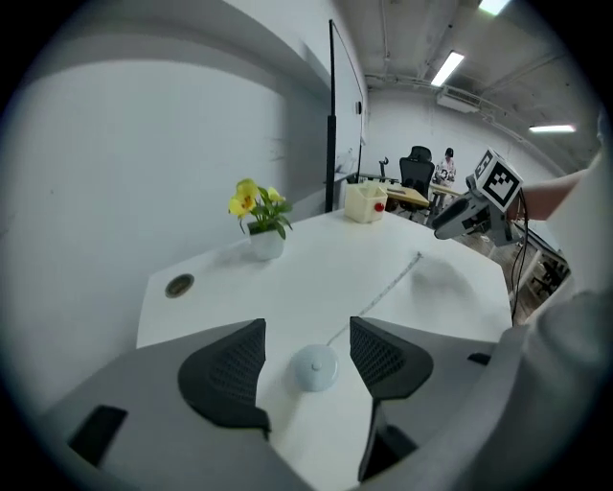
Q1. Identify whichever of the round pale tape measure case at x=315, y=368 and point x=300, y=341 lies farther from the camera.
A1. point x=300, y=341

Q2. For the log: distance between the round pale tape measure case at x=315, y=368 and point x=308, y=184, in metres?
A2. 1.205

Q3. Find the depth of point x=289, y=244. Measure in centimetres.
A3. 35.6

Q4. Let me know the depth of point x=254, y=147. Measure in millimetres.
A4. 562

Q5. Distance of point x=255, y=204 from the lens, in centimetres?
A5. 22.0

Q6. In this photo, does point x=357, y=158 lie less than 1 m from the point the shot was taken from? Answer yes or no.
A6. no

